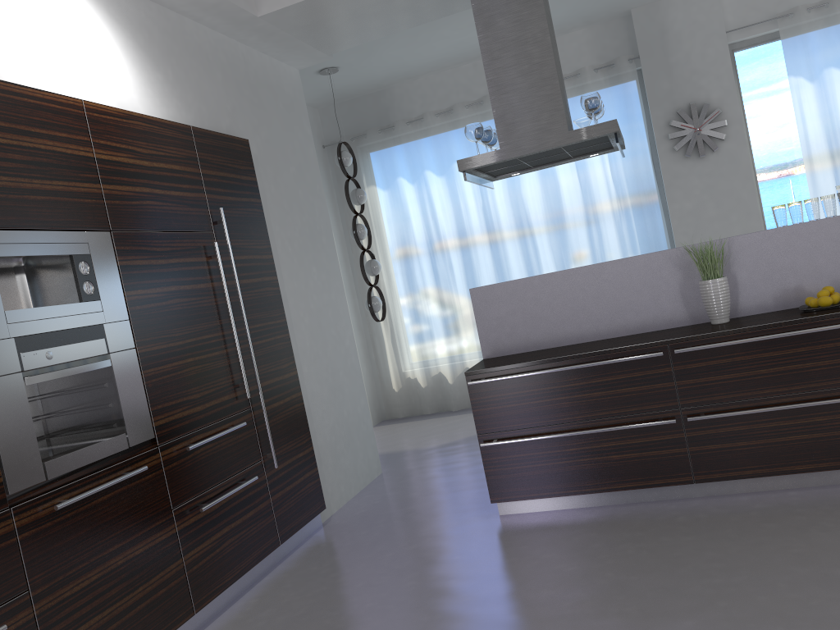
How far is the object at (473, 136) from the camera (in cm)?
464.4
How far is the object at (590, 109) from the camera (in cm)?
444.5
